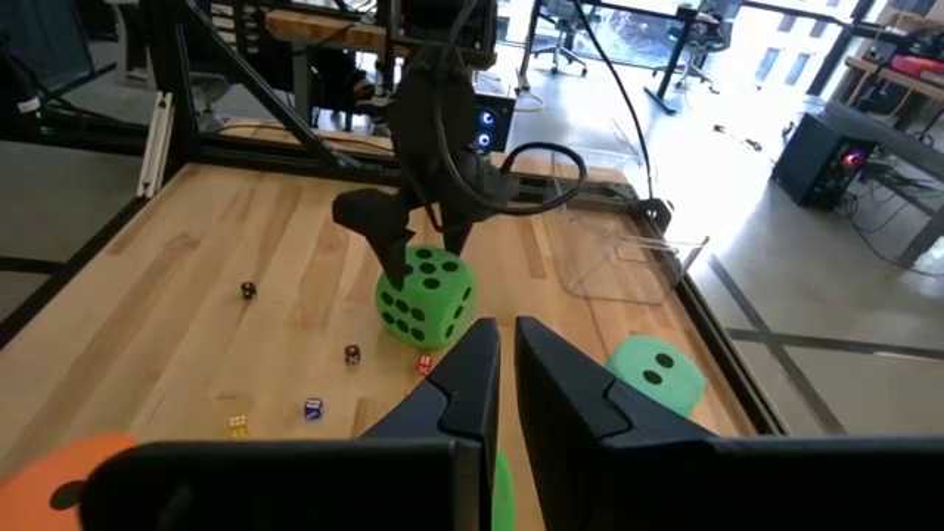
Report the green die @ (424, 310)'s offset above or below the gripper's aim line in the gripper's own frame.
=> down: 15.3 cm
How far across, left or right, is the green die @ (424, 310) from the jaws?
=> left: 5.5 cm
